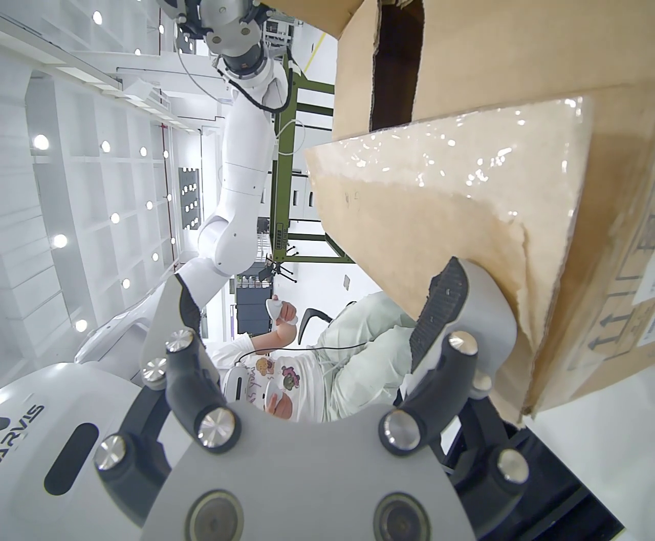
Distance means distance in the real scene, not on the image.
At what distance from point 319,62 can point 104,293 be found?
5.554 meters

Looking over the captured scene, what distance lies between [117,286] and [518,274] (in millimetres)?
6577

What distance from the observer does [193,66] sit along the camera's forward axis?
493.8 cm

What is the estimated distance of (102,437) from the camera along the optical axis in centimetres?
23.6

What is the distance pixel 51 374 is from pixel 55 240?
210.26 inches

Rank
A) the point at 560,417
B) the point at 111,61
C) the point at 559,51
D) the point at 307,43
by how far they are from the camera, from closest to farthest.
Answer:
the point at 559,51 → the point at 560,417 → the point at 307,43 → the point at 111,61

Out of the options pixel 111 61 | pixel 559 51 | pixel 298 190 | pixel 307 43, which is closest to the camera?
pixel 559 51

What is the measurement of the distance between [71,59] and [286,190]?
5.278 metres

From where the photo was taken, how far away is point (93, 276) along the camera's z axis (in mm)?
4466

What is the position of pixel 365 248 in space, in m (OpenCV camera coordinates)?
(0.035, -0.009, 0.178)

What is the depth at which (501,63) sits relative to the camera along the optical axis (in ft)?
0.274

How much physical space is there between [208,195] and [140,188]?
4.874ft

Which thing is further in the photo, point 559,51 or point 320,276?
point 320,276

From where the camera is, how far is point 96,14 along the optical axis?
3553mm

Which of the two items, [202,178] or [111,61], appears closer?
[111,61]

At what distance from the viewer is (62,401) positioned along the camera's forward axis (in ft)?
0.764

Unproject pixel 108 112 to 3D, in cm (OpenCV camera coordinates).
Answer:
(-421.2, -300.8, 466.2)

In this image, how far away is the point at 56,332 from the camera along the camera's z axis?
3796mm

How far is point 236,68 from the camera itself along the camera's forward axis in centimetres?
34.0

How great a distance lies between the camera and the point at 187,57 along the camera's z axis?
4.889 metres

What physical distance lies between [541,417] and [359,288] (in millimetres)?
1754

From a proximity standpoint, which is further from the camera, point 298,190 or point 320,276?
point 320,276

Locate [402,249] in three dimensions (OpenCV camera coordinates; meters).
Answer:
(0.048, -0.007, 0.136)
